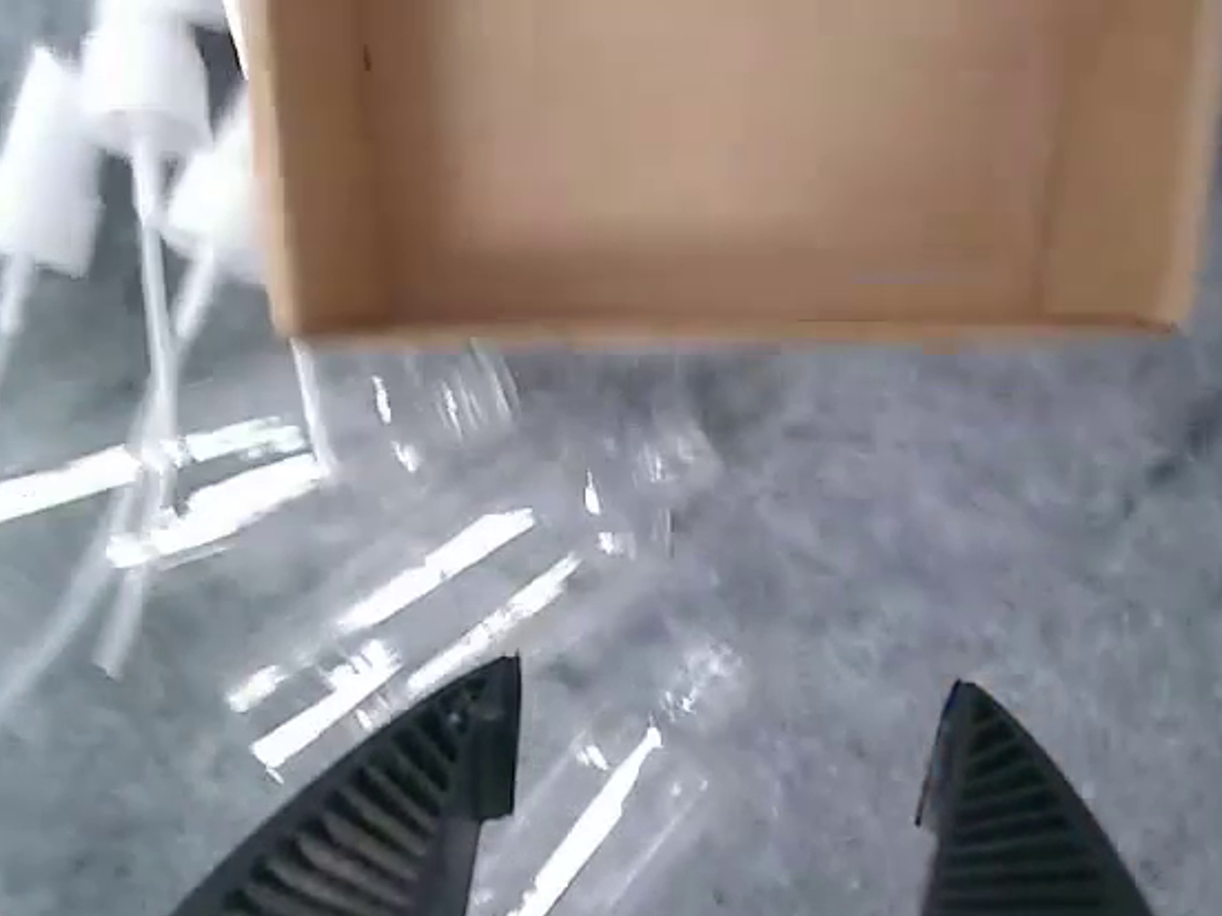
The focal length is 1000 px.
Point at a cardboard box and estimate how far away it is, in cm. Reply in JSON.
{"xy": [739, 156], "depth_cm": 21.9}
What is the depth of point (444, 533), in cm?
24.0
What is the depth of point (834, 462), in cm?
23.0
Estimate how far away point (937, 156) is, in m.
0.215
